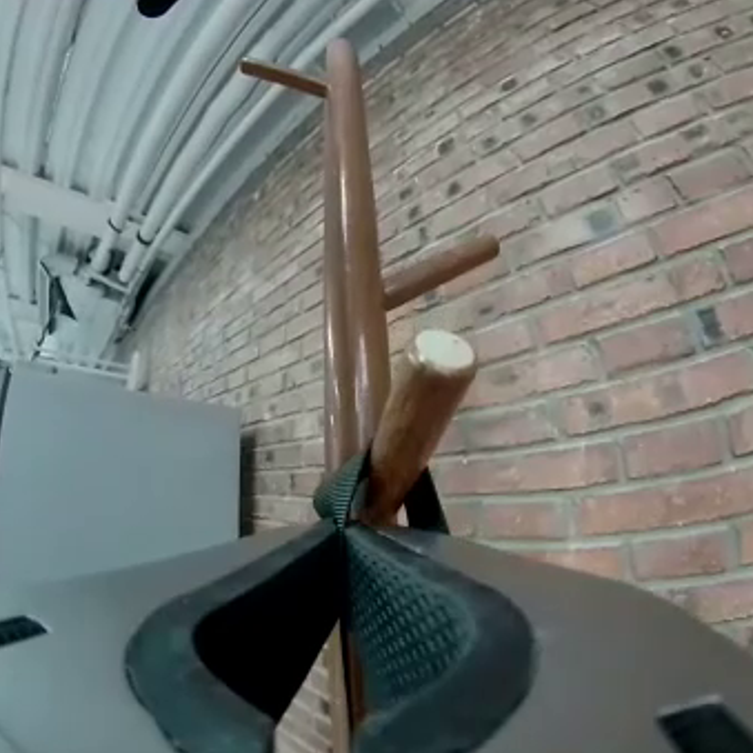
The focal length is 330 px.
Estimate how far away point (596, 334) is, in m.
0.342
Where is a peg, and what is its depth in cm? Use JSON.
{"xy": [414, 400], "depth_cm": 9.2}
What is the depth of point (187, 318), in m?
1.426
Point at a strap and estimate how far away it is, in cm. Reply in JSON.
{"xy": [343, 496], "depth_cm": 10.8}
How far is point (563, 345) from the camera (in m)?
0.370
